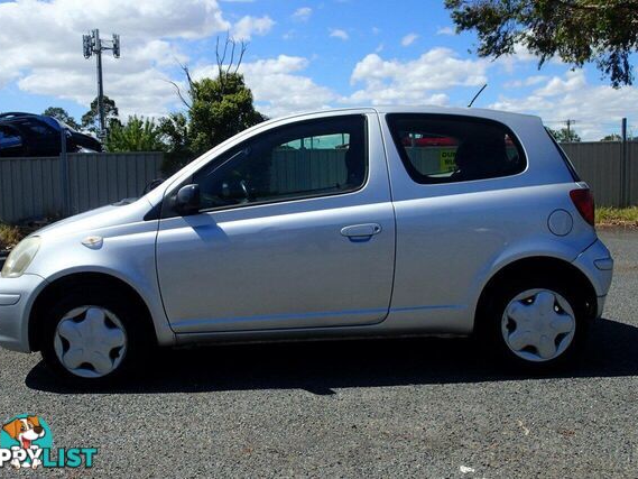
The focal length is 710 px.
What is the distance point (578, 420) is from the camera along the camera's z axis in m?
3.91

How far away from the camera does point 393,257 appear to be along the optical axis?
14.7 ft

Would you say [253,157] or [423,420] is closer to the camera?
[423,420]

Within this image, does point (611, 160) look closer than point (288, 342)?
No

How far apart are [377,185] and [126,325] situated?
181cm

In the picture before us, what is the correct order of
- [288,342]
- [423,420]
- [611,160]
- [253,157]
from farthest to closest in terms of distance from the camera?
[611,160], [288,342], [253,157], [423,420]

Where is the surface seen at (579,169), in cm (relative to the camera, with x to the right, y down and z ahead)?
(559, -149, 1545)

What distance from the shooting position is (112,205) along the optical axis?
16.2ft

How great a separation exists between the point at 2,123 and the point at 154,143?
3.65 meters

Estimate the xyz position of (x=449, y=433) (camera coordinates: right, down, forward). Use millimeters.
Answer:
(680, 1015, 3749)

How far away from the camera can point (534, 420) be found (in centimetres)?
392

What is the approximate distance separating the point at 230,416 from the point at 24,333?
146 cm

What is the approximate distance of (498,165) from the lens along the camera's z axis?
4.74 metres

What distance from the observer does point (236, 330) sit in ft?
14.9

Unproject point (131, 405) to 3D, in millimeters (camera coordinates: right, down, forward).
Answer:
(-1109, 983, 4211)

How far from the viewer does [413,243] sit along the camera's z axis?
4.49m

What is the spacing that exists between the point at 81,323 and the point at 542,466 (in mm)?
2773

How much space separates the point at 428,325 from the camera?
466cm

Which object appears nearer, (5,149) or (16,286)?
(16,286)

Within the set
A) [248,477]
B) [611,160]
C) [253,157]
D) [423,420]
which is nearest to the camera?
[248,477]

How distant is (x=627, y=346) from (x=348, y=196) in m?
2.50

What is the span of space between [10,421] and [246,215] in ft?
5.92

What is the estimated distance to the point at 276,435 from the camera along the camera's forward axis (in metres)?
3.75
